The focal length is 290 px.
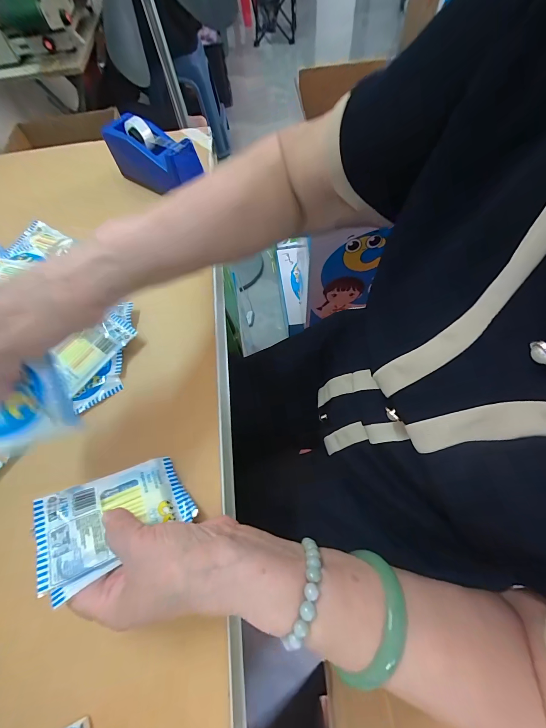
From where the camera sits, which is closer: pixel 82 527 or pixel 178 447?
pixel 82 527

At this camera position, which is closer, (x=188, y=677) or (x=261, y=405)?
(x=188, y=677)

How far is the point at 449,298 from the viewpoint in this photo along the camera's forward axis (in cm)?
21.2

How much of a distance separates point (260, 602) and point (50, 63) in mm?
1585

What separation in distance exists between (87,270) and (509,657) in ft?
1.21

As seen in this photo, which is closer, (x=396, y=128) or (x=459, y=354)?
(x=459, y=354)

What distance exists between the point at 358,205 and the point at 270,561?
0.30 meters

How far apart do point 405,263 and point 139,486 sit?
0.29 metres

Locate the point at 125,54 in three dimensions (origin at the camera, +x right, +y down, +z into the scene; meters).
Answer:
(-0.299, -0.626, 0.597)

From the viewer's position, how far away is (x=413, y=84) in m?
0.21

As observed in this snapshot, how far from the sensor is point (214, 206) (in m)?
0.26

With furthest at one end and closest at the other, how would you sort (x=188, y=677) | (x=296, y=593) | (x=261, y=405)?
(x=261, y=405)
(x=188, y=677)
(x=296, y=593)

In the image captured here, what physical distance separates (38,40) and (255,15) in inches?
65.03

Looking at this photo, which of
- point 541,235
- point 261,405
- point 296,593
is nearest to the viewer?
point 541,235

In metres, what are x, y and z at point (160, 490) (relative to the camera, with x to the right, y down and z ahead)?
(-0.096, 0.108, 0.251)

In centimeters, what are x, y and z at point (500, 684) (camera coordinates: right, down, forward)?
(13.9, 19.6, 18.0)

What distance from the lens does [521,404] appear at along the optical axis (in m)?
0.18

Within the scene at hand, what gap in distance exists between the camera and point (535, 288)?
16.1 cm

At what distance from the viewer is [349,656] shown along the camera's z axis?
0.18 m

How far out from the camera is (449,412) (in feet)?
0.69

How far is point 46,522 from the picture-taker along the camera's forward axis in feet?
0.73

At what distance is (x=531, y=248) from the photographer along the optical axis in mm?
161

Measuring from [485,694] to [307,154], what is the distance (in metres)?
0.42
